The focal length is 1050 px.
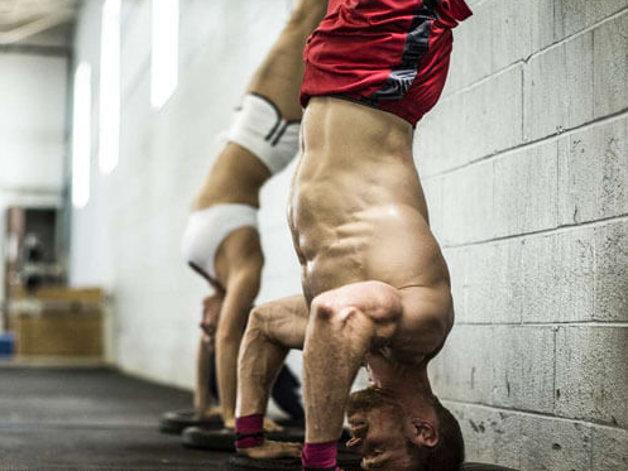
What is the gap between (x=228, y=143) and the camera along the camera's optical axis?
4506 millimetres

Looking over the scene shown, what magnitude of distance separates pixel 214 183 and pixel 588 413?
6.78 feet

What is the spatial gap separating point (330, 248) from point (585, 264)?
28.3 inches

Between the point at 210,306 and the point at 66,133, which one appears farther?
the point at 66,133

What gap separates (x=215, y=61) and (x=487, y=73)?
170 inches

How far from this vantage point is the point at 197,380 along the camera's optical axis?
496cm

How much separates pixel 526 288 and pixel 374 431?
86cm

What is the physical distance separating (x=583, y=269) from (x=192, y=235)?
198 centimetres

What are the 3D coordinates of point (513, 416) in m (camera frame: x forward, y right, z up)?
(3.35, 0.63, -0.57)

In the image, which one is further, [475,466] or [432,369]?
[432,369]

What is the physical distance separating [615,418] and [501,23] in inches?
54.6

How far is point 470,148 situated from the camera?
12.0 feet

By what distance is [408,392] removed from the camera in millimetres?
2678

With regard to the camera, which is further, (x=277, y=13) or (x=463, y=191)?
(x=277, y=13)

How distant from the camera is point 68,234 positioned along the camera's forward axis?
747 inches

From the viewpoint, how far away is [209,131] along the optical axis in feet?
25.4

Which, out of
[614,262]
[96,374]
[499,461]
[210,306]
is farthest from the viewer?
[96,374]

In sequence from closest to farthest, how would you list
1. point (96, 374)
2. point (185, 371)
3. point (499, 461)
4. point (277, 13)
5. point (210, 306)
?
point (499, 461) → point (210, 306) → point (277, 13) → point (185, 371) → point (96, 374)

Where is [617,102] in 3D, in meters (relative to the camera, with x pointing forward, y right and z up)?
(2.83, 0.80, 0.35)

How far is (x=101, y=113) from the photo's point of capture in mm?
14807

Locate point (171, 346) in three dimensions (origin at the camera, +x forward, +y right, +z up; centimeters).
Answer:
(936, -128, -99)

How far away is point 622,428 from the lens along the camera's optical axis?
109 inches

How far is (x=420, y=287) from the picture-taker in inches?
106
